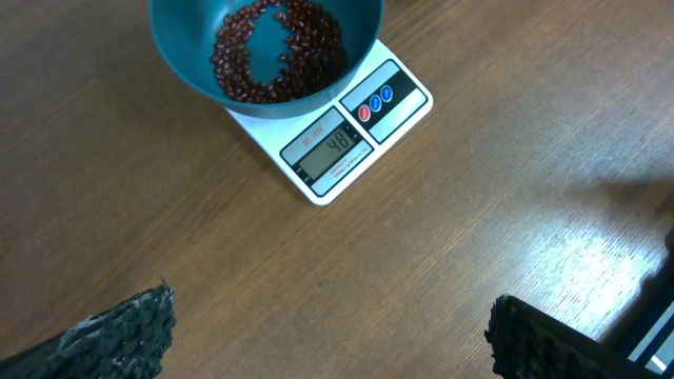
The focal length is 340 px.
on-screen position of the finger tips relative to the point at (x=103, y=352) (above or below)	above
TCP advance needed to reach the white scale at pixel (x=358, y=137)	0.233 meters
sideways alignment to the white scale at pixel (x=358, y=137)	right by 0.019 meters
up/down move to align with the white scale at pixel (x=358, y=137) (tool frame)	down by 0.023 meters
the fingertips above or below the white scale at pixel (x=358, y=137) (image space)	below
